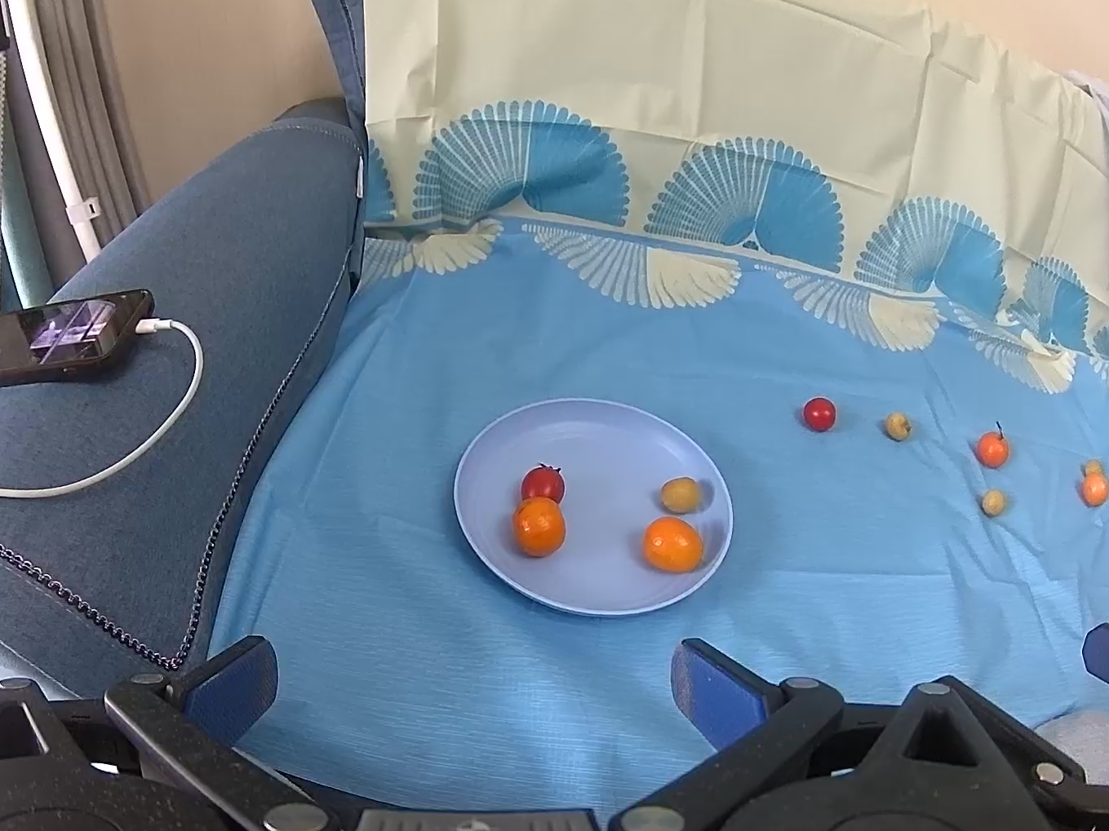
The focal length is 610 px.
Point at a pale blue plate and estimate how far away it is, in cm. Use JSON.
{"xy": [594, 434], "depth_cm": 47.0}
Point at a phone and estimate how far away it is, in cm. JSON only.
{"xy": [46, 352], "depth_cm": 28.9}
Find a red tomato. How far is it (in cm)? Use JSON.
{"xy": [543, 483], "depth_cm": 41.7}
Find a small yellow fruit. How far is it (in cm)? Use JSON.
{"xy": [680, 493], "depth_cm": 41.8}
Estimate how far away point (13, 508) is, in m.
0.236
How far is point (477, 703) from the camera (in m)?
0.333
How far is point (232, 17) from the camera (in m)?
0.644
